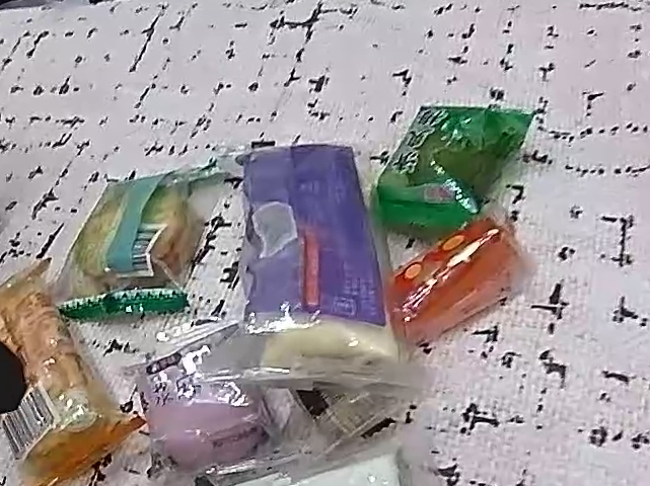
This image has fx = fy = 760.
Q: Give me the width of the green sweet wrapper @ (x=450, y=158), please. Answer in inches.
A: It measures about 1.4 in.
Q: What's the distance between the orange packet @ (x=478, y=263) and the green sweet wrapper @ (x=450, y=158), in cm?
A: approx 4.3 cm
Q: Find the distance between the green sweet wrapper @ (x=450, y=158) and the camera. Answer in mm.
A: It's 252 mm away.
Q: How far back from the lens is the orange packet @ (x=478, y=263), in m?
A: Maybe 0.233 m.
